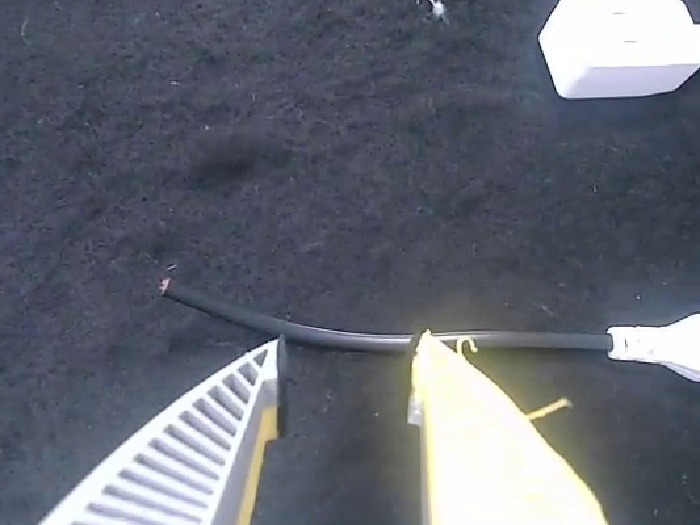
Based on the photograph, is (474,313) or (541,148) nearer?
(474,313)

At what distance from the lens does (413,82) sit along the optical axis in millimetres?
200

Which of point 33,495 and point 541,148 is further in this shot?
point 541,148

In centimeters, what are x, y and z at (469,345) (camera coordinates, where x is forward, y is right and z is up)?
(16.9, 3.4, -2.4)

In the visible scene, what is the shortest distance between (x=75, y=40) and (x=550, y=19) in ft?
0.515

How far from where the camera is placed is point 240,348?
16.3cm

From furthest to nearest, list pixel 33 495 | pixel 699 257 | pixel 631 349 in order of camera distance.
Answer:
pixel 699 257 > pixel 631 349 > pixel 33 495

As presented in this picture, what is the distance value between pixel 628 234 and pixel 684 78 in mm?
62

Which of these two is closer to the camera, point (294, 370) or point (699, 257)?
point (294, 370)

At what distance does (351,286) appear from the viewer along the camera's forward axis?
17.2 centimetres

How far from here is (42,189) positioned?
0.174 metres

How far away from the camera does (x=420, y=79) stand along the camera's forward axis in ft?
0.659

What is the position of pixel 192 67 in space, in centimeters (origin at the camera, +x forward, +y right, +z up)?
(19.4, -5.1, 6.3)

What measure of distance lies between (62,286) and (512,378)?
0.127 meters

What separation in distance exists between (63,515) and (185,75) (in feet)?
0.484

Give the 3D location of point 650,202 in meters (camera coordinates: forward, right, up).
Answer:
(0.194, 0.096, 0.019)

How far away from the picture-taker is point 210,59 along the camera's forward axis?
0.641ft

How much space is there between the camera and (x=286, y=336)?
164 mm

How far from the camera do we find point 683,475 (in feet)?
0.537

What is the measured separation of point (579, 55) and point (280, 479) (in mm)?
158

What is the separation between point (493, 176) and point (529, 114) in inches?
1.11

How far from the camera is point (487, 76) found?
0.204 metres

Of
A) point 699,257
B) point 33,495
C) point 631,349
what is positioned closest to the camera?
point 33,495
